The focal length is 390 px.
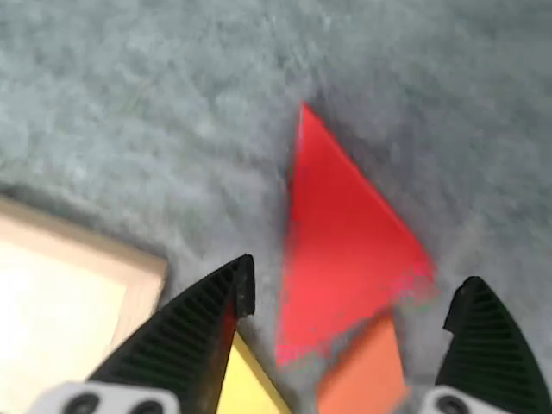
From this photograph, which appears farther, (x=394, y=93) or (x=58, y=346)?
(x=58, y=346)

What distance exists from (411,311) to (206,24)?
0.384 feet

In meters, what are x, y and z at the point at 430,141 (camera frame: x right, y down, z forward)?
(0.044, -0.020, 0.117)

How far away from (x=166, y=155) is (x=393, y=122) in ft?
0.229

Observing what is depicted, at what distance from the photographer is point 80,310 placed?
0.471ft

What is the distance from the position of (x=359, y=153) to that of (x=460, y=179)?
0.033 metres

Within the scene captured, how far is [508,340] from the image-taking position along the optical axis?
0.089m

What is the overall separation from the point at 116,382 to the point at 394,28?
10.7 cm

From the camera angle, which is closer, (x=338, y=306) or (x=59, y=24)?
(x=59, y=24)

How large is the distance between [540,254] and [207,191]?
11.3cm

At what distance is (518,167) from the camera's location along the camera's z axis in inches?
4.70

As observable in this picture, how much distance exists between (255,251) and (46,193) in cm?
7.1

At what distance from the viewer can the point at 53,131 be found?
119 millimetres

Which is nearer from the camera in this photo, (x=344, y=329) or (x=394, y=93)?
(x=394, y=93)

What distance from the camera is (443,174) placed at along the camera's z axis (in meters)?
0.121

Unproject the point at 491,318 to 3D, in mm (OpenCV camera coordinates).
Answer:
(51, 27, 96)

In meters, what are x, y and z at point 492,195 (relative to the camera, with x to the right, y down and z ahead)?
(0.066, -0.004, 0.123)

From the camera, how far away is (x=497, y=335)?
91mm

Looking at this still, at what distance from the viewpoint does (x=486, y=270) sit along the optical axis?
0.134 m

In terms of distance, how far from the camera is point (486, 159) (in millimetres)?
119

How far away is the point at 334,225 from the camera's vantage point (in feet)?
0.418
